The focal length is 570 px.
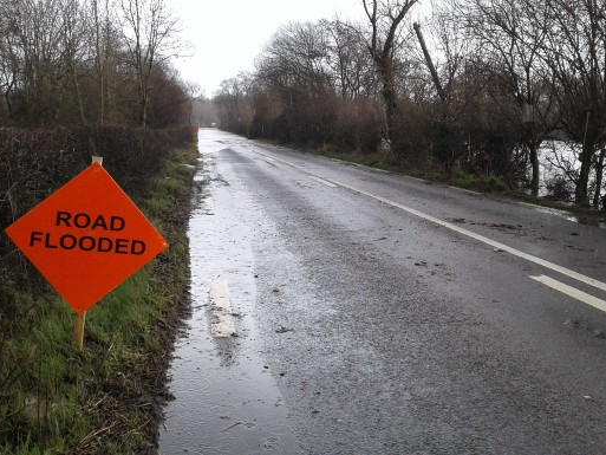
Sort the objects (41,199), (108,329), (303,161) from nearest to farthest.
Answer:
(108,329), (41,199), (303,161)

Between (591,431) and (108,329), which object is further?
(108,329)

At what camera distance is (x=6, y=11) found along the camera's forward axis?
24596 millimetres

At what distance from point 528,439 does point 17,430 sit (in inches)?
105

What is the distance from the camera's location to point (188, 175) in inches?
729

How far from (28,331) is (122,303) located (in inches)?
39.8

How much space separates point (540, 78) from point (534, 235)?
8398 millimetres

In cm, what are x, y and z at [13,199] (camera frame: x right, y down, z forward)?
(-226, -22, 457)

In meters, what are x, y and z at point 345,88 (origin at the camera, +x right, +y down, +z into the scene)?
(3.49, -11.37, 46.58)

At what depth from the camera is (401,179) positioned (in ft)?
58.6

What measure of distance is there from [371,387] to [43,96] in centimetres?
2834

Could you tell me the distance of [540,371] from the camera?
151 inches

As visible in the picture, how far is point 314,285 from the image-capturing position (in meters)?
6.11

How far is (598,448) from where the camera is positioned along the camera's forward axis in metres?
2.92

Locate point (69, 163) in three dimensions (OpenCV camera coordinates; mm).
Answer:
(-2606, -712, 6514)

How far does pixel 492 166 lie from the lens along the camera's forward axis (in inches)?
669

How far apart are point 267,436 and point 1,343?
5.70 feet

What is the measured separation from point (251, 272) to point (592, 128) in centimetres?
924

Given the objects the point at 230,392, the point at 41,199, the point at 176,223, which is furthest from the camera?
the point at 176,223

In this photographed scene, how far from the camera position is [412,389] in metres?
3.65

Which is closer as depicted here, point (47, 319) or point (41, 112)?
point (47, 319)

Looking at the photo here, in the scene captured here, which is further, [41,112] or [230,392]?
[41,112]

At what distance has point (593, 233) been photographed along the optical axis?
8.82 meters
